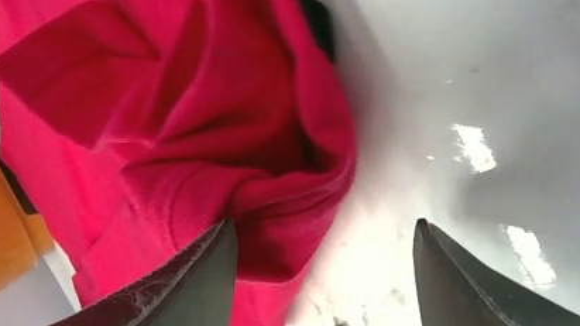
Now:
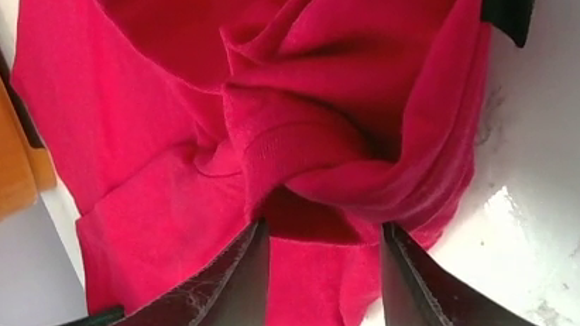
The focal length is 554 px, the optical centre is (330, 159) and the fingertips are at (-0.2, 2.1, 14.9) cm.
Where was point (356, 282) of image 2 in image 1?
[270, 296]
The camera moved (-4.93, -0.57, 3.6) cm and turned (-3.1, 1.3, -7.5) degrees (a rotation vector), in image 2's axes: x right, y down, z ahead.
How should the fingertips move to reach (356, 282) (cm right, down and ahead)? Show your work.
Match in image 1: (270, 296)
Lens distortion: small
Corrected for the turn = (270, 296) rotated by (3.1, -1.3, 7.5) degrees = (243, 255)
Parallax in x = 243 − 356 = -113 px
Pixels from centre = 243 − 330 = -87 px
Depth = (focal length × move right − pixels from centre × move ahead) / parallax = (554 × (-4.93) − (-87) × 3.6) / (-113) = (-2731.22 − (-313.2)) / (-113) = -2418.02 / (-113) = 21.4 cm
Right of the camera = (x − centre x) × depth / focal length = (356 − 330) × 21.4 / 554 = 1.0 cm
Down from the camera = (y − centre y) × depth / focal length = (282 − 159) × 21.4 / 554 = 4.8 cm
Offset = (right, down, depth) − fingertips = (1.0, 4.8, 21.4) − (-0.2, 2.1, 14.9) = (1.2, 2.7, 6.5) cm
Between the fingers? no
